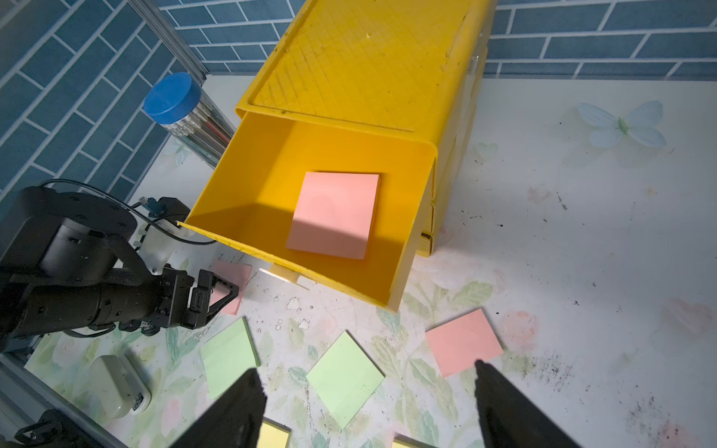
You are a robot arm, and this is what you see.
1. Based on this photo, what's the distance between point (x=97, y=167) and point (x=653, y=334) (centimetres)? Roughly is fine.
99
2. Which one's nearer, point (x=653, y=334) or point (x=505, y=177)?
point (x=653, y=334)
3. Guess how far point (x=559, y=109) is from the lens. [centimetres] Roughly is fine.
41
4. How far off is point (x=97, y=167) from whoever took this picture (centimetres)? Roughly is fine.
56
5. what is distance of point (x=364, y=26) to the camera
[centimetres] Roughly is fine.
24
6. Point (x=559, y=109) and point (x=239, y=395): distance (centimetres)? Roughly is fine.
54
